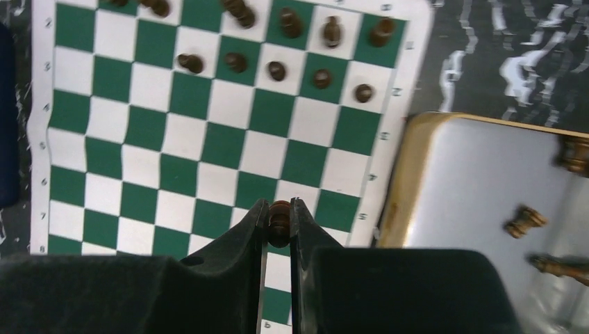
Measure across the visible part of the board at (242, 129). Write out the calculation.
True size ≈ 34.5 cm
Opposite edges: (28, 129), (401, 129)
Size in pixels = 401 − 28 = 373 px
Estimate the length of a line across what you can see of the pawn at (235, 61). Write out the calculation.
True size ≈ 1.9 cm
Opposite edges: (228, 53), (244, 70)
Size in pixels = √((244 − 228)² + (70 − 53)²) = 23 px
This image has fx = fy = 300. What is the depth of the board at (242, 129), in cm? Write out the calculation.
Distance = focal length × true size / size in pixels = 300 × 34.5 / 373 = 27.7 cm
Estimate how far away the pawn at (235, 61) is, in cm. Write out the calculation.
Distance = focal length × true size / size in pixels = 300 × 1.9 / 23 = 24.8 cm
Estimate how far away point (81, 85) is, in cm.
27.1
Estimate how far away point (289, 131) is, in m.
0.26
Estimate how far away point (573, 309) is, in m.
0.27
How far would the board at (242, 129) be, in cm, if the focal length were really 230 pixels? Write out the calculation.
Distance = focal length × true size / size in pixels = 230 × 34.5 / 373 = 21.3 cm
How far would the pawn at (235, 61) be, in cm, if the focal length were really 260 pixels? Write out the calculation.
Distance = focal length × true size / size in pixels = 260 × 1.9 / 23 = 21.5 cm
